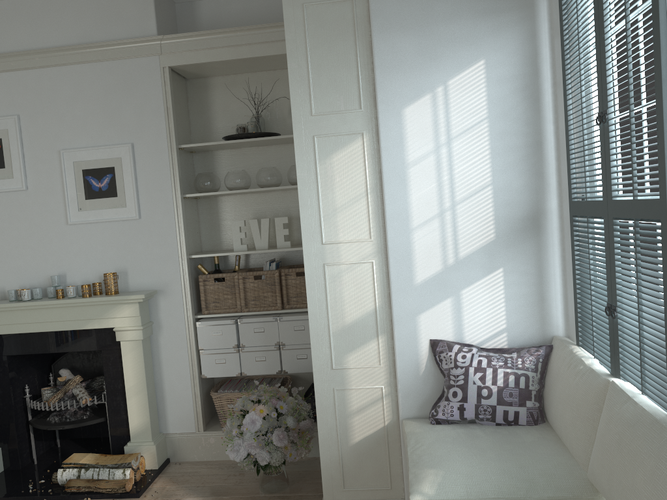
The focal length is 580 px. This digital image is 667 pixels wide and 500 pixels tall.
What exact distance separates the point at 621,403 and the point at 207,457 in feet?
9.43

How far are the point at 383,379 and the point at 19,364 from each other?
107 inches

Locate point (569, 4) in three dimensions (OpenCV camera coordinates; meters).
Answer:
(0.92, -0.96, 2.25)

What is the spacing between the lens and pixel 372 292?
2750 mm

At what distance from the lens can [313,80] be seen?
270 centimetres

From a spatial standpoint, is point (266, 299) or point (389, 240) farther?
point (266, 299)

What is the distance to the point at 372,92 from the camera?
2677mm

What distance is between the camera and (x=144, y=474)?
3.69 metres

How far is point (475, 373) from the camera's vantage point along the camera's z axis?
8.27 feet

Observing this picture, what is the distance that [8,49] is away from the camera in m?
3.83

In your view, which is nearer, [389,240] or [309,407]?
[389,240]

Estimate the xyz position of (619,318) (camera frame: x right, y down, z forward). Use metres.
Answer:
(0.98, 0.23, 1.97)

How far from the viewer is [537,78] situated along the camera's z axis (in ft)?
8.43

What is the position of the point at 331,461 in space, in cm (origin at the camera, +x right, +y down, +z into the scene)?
(-1, 104, 283)

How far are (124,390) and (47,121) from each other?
1.86 metres

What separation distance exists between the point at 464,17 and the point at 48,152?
111 inches

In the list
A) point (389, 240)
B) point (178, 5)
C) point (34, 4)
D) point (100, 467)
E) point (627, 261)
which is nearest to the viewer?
point (627, 261)

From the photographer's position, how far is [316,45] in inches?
106

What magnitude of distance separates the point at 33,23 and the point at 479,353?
11.5 feet

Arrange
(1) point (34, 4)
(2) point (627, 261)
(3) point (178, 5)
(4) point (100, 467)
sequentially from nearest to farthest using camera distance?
1. (2) point (627, 261)
2. (4) point (100, 467)
3. (1) point (34, 4)
4. (3) point (178, 5)

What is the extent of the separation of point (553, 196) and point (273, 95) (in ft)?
7.23

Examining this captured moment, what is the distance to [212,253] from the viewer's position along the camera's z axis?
154 inches
